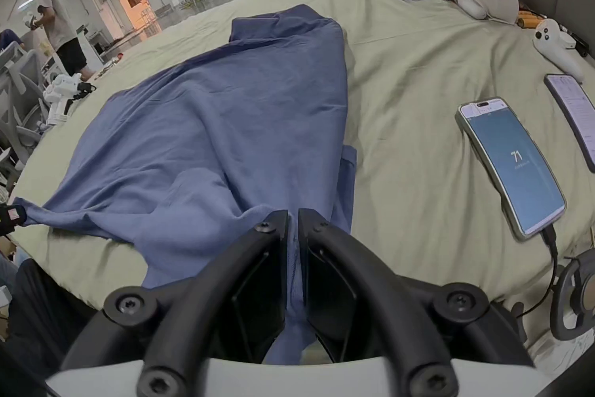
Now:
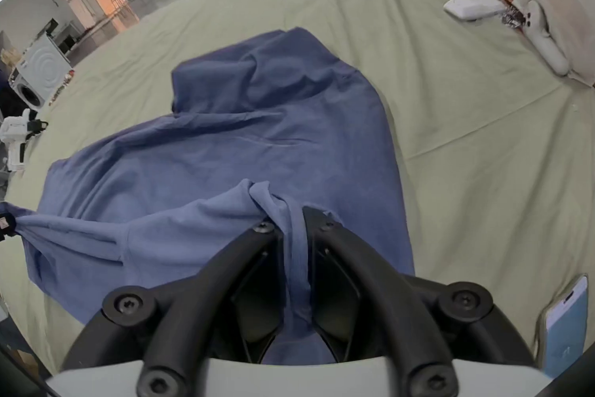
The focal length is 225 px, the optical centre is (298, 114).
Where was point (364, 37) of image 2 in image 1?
[340, 10]
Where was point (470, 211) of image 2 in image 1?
[384, 60]
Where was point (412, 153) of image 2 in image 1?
[353, 44]
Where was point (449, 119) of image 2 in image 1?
[378, 33]
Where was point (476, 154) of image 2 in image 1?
[391, 43]
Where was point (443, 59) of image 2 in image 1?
[384, 14]
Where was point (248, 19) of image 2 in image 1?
[273, 10]
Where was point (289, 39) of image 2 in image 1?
[296, 8]
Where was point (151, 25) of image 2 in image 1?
[197, 20]
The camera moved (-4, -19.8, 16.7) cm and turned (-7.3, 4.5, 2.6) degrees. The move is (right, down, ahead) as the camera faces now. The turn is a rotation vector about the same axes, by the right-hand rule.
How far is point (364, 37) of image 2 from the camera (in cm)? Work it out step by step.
Same point in image 1: (340, 10)
Lens distortion: too large to triangulate
Estimated depth ≈ 28.5 cm
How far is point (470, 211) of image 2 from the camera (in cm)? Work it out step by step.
Same point in image 1: (384, 60)
Lens distortion: too large to triangulate
Estimated depth ≈ 13.3 cm
